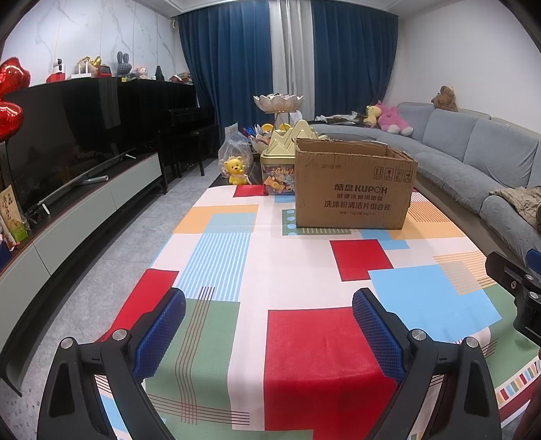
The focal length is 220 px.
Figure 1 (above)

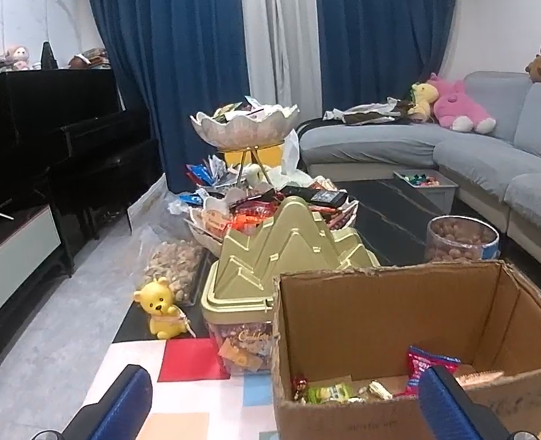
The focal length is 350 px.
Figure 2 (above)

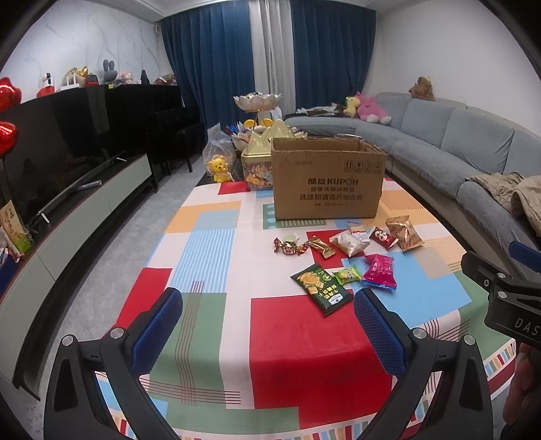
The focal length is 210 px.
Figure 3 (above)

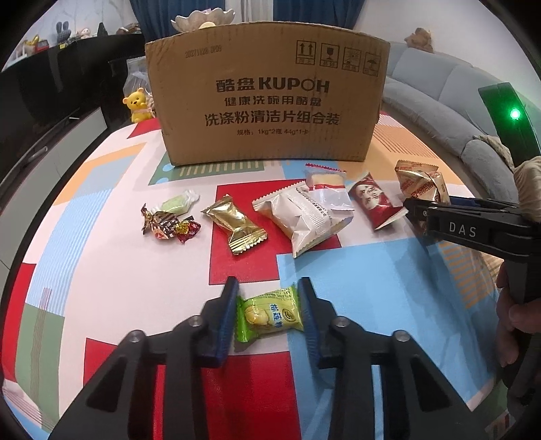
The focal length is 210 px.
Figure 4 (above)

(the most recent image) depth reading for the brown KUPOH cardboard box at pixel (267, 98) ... 164 millimetres
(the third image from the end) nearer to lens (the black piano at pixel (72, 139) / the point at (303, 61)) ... the black piano at pixel (72, 139)
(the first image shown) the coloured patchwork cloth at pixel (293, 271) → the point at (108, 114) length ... 1894 millimetres
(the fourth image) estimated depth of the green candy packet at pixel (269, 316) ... 104 millimetres
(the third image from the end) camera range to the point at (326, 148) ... 1917 millimetres
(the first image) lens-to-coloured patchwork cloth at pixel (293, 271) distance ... 317 millimetres
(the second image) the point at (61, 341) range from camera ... 1104 millimetres
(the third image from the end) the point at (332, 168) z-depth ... 1950 millimetres
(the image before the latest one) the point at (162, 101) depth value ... 1912 millimetres
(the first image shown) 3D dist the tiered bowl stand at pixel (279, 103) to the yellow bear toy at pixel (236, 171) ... 308 millimetres
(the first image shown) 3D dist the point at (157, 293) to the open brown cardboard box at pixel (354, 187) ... 372 millimetres
